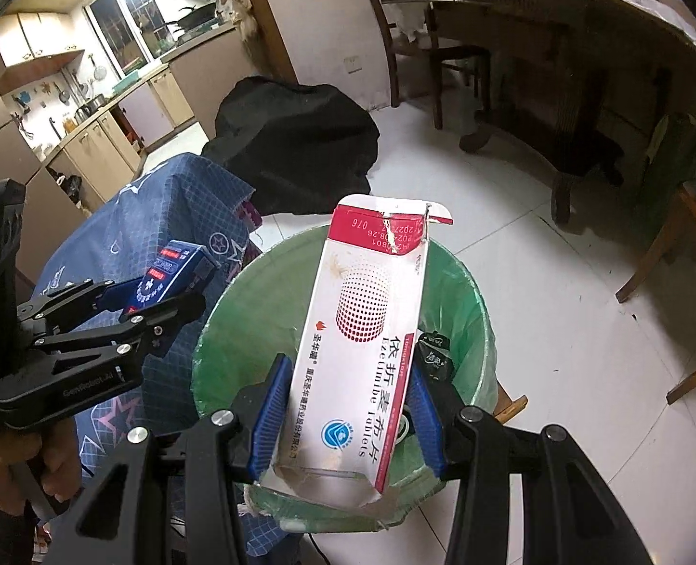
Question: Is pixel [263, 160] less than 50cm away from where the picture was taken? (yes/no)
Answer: No

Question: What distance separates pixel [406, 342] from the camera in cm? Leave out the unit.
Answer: 10.7

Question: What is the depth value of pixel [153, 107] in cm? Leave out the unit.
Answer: 217.6

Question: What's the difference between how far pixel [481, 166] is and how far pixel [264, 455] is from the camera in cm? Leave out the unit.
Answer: 95.7

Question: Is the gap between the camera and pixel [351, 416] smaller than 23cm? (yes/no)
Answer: Yes

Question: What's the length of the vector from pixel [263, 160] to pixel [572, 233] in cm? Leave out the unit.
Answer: 113.6

